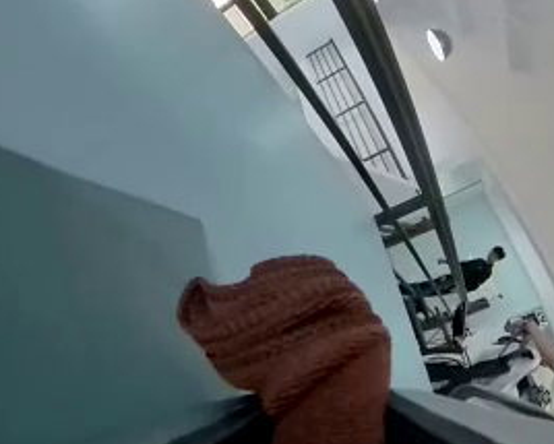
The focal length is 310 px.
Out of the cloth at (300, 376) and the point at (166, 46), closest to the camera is the cloth at (300, 376).
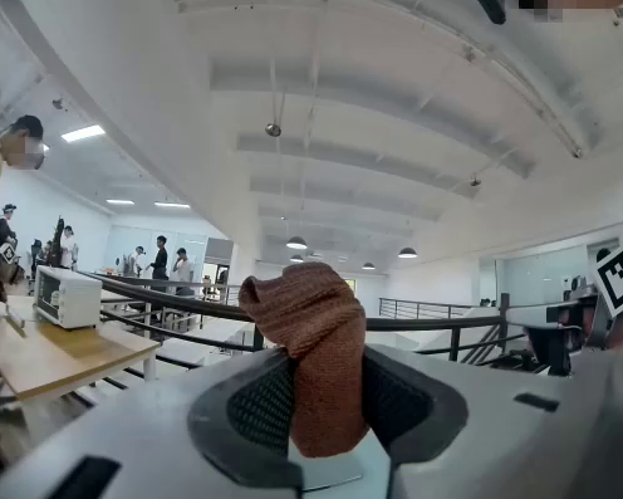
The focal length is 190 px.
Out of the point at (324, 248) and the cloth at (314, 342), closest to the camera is the cloth at (314, 342).
